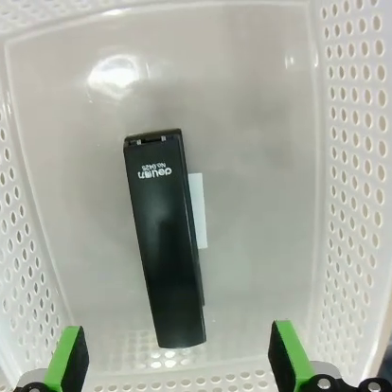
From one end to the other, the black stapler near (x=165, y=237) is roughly 11.7 cm.
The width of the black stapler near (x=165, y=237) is 2.9 cm.
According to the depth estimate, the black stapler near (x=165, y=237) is 17.1 cm from the camera.
